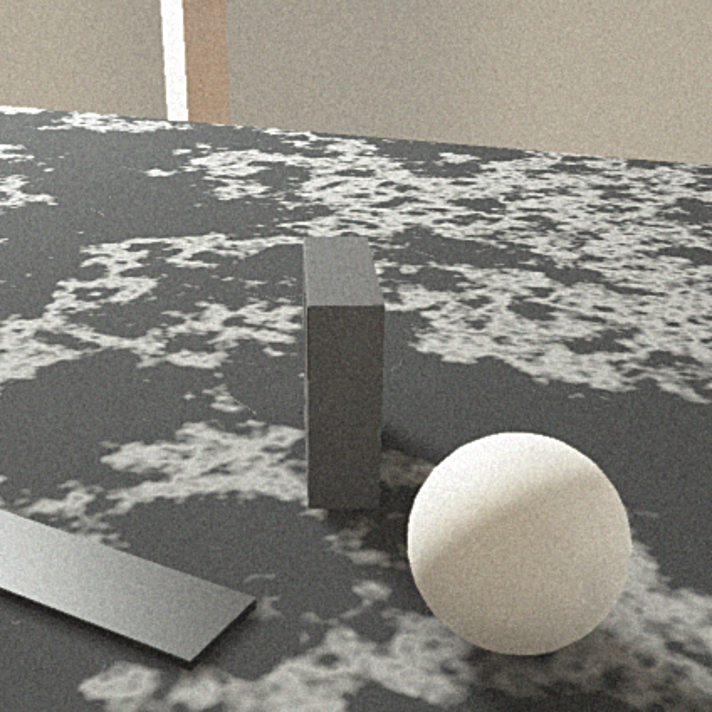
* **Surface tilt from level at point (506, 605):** 90 deg
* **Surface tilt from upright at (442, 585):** 1 deg
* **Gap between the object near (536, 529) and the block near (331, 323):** 0.043 m
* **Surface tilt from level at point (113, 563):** 0 deg
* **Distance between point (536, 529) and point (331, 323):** 0.096 m
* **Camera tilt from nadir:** 68 deg
